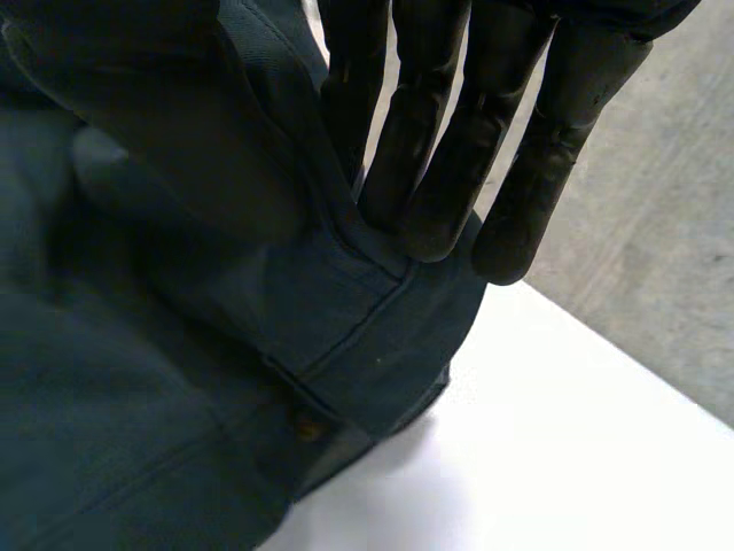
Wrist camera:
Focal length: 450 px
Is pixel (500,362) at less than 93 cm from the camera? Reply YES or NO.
YES.

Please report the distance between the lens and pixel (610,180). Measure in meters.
0.586 m.

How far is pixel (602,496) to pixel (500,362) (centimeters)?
14.5 cm.

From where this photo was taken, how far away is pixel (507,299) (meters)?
0.581 m.

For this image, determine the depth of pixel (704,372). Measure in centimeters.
51.6 cm.

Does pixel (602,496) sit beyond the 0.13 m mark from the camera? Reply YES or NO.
YES.

